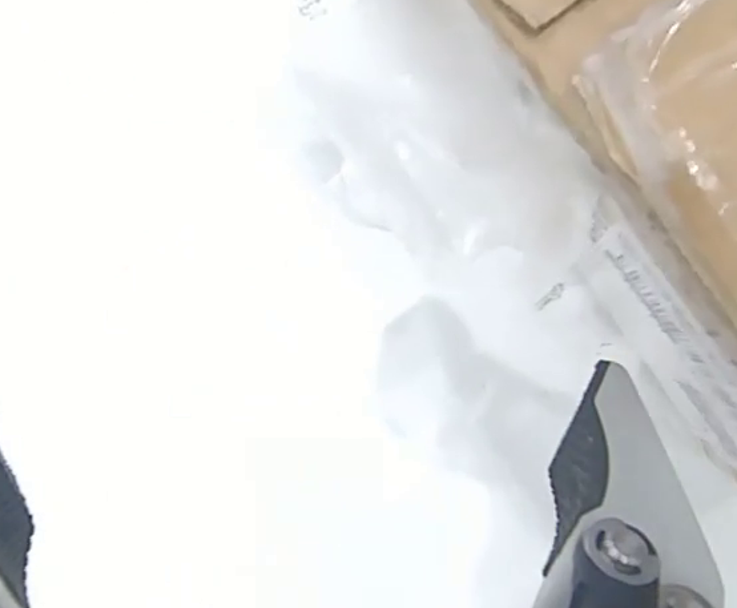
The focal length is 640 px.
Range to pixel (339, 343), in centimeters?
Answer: Somewhere near 29.1 centimeters.
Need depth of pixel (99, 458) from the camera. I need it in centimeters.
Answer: It's roughly 32.2 centimeters from the lens.
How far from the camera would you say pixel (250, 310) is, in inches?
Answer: Pixel (250, 310) sits about 11.8 inches away.
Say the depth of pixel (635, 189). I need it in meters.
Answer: 0.106 meters or so.
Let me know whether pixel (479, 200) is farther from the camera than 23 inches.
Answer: No
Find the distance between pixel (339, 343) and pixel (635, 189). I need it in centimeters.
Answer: approx 19.6 centimeters
